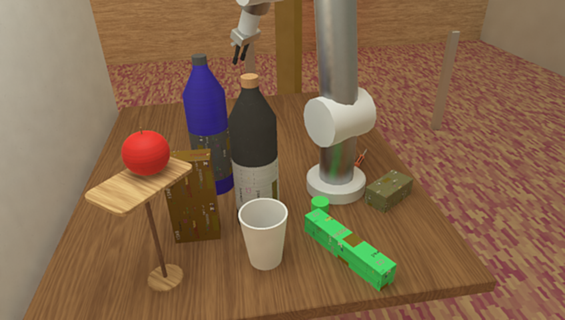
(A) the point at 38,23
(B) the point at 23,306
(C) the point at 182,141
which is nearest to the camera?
(B) the point at 23,306

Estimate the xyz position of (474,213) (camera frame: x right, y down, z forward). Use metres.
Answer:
(0.856, 0.237, 1.771)

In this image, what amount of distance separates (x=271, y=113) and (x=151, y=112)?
74.5cm

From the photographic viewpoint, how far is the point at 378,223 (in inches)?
32.08

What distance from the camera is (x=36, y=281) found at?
725 mm

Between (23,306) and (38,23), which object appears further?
(38,23)

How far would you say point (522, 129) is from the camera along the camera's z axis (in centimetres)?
243.9

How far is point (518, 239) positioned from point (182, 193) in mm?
1485

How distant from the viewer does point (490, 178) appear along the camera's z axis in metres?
1.999

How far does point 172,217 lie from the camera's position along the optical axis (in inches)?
29.17

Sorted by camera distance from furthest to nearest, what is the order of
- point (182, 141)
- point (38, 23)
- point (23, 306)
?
point (182, 141), point (38, 23), point (23, 306)

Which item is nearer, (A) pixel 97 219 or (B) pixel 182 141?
(A) pixel 97 219

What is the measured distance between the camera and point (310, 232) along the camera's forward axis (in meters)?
0.779

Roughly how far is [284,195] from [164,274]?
0.322 meters

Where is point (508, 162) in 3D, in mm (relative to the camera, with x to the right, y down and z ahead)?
(1208, 12, 2124)

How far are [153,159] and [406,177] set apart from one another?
21.89 inches

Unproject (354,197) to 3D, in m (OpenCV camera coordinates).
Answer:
(0.156, 0.081, 0.864)

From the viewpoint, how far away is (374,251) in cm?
68.9

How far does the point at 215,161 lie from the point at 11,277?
0.413 metres

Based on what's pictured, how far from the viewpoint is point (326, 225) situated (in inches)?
29.45

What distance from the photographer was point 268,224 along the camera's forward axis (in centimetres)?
73.6

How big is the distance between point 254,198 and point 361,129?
261 mm

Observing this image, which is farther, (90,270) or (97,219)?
(97,219)
